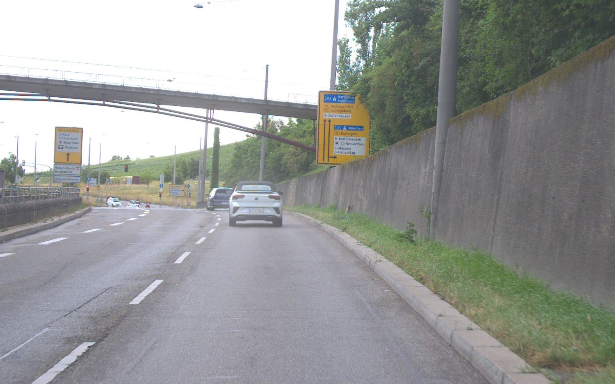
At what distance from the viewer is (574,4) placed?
16721mm

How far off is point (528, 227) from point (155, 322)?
5.37 metres

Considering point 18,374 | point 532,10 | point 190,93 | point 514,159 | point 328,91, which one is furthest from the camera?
point 190,93

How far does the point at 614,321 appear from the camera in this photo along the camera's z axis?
30.1 feet

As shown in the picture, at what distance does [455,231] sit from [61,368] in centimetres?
1222

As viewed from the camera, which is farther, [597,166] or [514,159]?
[514,159]

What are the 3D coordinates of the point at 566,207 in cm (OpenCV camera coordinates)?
(297, 22, 1251)

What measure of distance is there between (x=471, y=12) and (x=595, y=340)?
17.8 meters

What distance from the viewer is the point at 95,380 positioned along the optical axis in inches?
321

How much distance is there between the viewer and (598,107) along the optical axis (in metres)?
11.8

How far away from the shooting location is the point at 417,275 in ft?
50.9

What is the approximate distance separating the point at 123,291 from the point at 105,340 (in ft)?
14.0

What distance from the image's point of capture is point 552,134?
13637 millimetres

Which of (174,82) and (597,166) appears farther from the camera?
(174,82)

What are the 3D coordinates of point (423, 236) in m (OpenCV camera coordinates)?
(2.46, 0.99, 22.90)

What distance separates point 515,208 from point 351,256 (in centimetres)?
619

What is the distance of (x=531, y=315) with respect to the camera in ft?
34.7

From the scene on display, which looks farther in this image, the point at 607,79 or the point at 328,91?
the point at 328,91

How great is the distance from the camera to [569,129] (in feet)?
42.3

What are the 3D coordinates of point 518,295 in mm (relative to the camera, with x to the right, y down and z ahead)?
(2329, 1167, 11975)

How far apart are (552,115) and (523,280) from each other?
2.31 m

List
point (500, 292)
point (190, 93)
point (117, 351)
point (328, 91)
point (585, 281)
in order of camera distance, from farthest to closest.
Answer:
point (190, 93) > point (328, 91) > point (500, 292) > point (585, 281) > point (117, 351)

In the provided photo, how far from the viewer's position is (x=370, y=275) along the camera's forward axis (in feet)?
56.3
